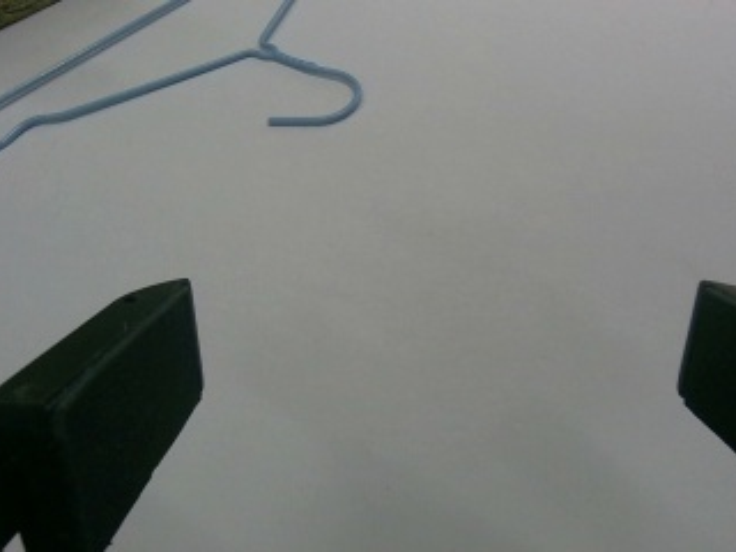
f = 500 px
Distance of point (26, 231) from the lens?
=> 26.4 cm
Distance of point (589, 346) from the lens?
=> 19.7 cm
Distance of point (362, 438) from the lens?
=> 18.6 cm
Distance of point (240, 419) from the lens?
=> 19.5 cm
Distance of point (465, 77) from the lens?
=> 30.6 cm
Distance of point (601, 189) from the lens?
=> 24.4 cm
